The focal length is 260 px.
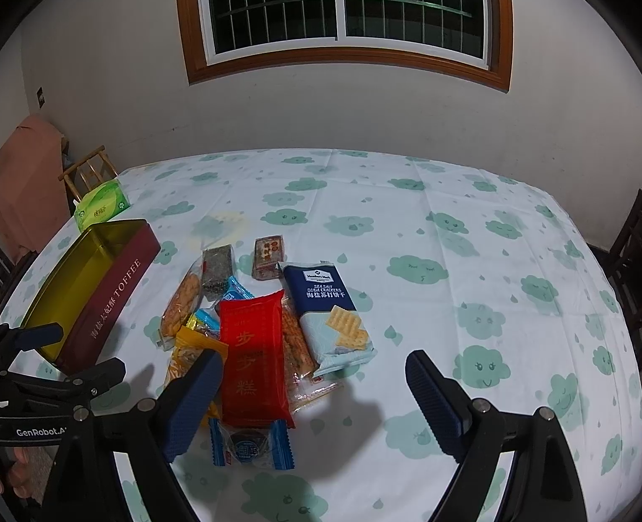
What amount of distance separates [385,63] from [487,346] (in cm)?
112.9

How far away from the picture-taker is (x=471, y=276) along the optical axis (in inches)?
10.55

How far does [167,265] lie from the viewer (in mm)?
299

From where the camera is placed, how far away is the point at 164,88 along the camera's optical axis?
38.93 inches

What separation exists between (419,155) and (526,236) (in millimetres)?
906

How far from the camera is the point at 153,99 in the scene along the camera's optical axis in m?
1.029

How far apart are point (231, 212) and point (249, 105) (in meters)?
0.986

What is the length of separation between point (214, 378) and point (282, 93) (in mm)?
1236

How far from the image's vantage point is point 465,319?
228 mm

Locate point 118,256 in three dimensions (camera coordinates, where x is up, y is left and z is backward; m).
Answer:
(0.010, 0.243, -0.242)

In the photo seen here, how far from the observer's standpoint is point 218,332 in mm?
202

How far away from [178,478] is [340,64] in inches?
50.49

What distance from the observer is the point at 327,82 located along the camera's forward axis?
3.089 ft

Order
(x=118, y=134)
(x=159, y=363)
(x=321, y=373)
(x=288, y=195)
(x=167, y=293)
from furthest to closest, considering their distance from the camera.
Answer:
(x=118, y=134) → (x=288, y=195) → (x=167, y=293) → (x=159, y=363) → (x=321, y=373)

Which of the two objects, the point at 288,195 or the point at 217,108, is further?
the point at 217,108

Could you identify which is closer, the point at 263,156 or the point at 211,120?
the point at 263,156

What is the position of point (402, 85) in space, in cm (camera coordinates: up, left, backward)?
(76.5, -35.7, -88.8)

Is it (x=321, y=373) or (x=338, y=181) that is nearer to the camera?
(x=321, y=373)

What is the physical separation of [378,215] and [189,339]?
0.931 ft

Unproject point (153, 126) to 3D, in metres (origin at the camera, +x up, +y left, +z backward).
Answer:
(0.834, 0.989, -1.151)

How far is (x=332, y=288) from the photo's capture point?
0.241 m

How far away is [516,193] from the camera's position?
0.427 metres

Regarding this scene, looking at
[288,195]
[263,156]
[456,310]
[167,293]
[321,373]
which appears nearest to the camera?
[321,373]
